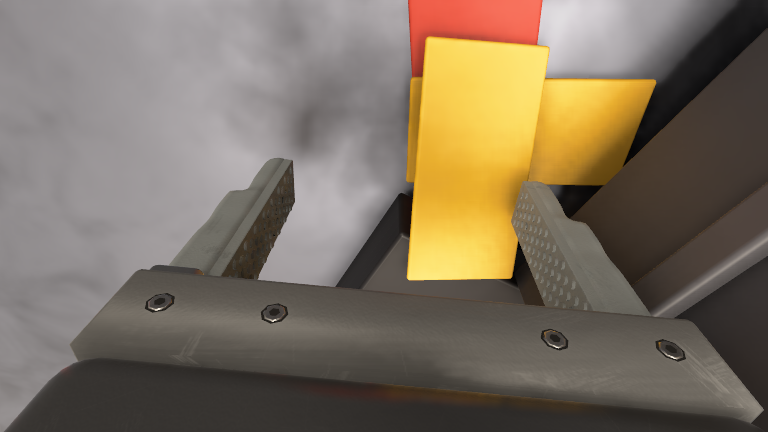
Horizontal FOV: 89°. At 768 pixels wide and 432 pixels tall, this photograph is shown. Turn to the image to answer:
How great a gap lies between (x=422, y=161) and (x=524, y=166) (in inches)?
1.75

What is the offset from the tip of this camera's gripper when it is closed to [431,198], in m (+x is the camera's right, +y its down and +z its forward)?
(0.011, 0.003, 0.001)

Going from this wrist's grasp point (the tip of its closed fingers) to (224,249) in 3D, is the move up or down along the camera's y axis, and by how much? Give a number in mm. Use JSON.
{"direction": "down", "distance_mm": 19}

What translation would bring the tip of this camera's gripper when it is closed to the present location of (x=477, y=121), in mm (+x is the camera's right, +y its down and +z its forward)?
(29, -28, -6)

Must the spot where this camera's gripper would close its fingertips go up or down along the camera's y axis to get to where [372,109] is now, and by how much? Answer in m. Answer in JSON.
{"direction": "up", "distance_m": 0.037}

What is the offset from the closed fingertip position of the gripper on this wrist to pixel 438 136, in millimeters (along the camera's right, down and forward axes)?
(13, -21, -6)

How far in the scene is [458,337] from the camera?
0.228 feet

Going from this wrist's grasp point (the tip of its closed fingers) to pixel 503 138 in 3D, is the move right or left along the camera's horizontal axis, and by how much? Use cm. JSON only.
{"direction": "right", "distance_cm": 4.0}

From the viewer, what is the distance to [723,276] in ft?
0.350

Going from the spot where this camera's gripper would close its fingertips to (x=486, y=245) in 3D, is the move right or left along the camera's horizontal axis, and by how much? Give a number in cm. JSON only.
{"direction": "right", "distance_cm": 3.7}

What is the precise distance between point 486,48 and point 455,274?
9.4cm

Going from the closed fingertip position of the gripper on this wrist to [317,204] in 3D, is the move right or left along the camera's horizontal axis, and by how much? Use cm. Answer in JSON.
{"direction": "left", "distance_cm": 4.3}

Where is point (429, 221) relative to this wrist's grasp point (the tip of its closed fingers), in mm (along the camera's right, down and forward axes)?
(11, 13, 4)

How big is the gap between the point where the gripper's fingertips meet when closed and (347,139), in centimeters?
4.1

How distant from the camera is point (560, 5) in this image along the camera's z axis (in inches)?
5.89

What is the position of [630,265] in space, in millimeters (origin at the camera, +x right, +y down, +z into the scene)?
(85, 17, 137)

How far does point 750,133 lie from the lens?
0.119 metres

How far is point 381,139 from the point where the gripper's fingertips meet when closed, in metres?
0.034

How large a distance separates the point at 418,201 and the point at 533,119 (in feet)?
0.188

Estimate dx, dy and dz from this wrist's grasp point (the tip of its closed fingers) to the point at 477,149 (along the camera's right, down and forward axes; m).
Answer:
(0.029, -0.017, -0.002)
